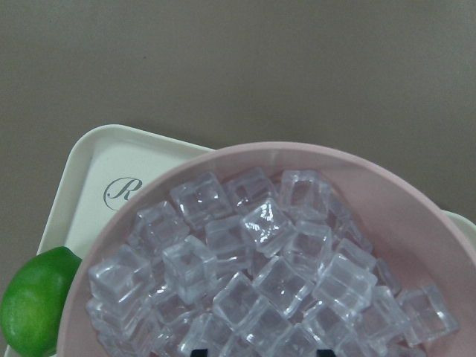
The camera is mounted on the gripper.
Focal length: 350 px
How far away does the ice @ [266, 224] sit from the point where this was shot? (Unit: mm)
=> 187 mm.
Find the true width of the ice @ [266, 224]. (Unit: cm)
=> Around 2.2 cm, I'd say.
